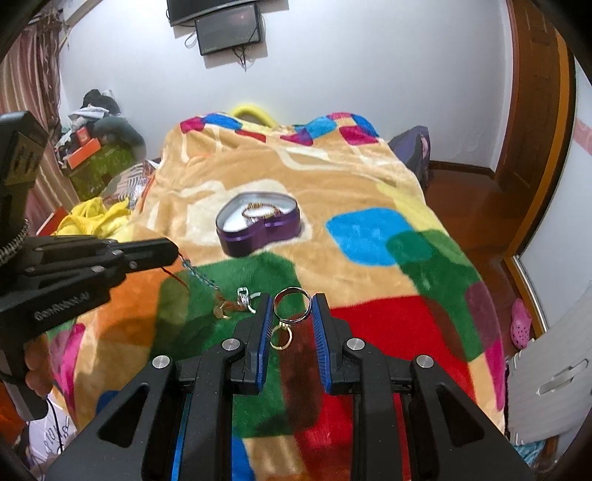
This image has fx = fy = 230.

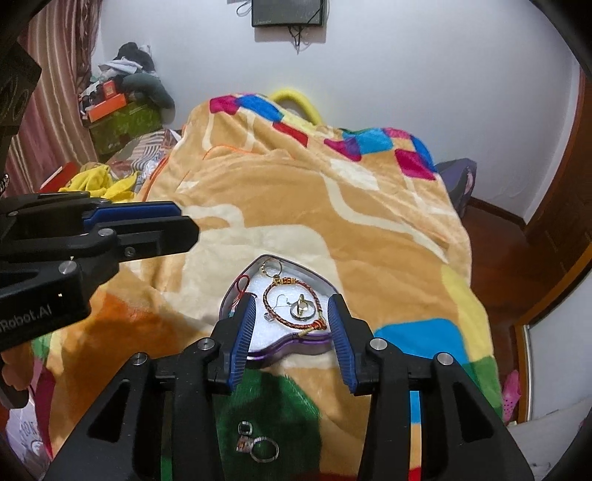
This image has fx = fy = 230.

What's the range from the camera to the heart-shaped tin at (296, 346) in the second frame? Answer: 6.4 inches
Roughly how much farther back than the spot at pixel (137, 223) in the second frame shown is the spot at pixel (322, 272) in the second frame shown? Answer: 5.9 inches
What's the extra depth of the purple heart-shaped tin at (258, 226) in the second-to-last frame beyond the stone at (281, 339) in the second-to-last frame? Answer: 2.8 inches
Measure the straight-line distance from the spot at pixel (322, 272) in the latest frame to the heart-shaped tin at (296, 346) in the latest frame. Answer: 3.5 inches
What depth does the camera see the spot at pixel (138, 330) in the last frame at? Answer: 6.8 inches
